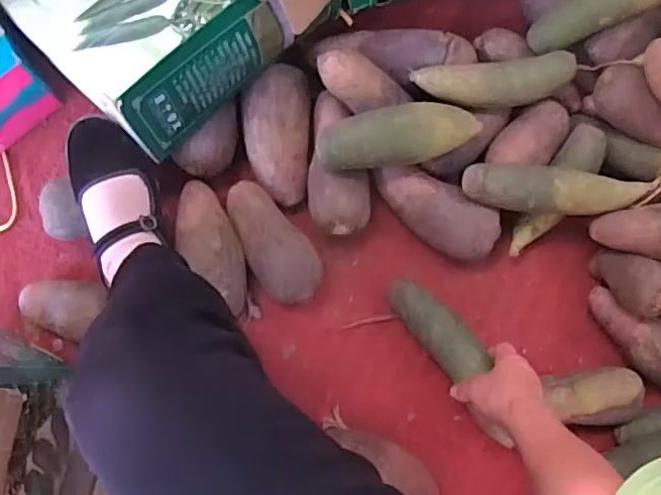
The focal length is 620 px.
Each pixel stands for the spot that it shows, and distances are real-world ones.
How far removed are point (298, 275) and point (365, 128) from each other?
17.2cm

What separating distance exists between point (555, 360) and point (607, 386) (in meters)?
0.09

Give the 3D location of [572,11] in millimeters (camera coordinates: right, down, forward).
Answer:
(279, -289, 659)

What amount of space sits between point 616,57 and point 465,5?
22.9 cm

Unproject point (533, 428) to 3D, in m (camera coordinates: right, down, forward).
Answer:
(0.171, 0.150, 0.486)

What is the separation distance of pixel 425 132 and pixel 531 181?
0.418 ft

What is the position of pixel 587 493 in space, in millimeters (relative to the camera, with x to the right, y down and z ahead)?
(182, 169, 384)

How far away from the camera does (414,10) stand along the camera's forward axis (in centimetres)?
78.7

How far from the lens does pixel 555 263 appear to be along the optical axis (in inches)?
28.42

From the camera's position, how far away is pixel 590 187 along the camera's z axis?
649 mm

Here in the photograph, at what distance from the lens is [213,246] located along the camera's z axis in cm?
66.2

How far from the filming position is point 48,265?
2.415ft

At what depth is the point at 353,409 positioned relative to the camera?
2.301ft

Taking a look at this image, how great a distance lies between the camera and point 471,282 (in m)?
0.73

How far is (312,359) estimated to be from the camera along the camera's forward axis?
2.354ft

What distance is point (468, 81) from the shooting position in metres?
0.68
